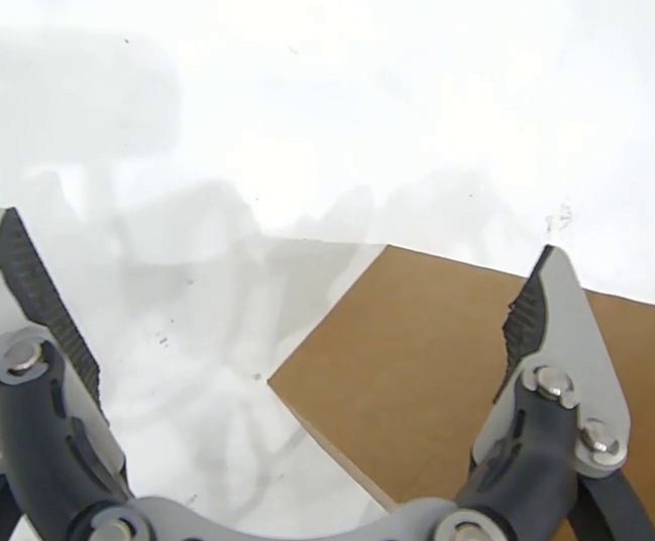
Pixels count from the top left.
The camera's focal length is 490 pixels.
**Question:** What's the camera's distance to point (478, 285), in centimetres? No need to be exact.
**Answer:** 17 centimetres

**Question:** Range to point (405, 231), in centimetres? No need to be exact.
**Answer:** 22 centimetres

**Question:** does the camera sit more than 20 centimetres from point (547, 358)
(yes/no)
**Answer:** No

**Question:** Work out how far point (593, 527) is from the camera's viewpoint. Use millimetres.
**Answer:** 82 millimetres

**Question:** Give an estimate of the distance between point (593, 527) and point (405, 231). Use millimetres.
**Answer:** 147 millimetres

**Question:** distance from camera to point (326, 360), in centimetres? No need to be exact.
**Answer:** 19 centimetres

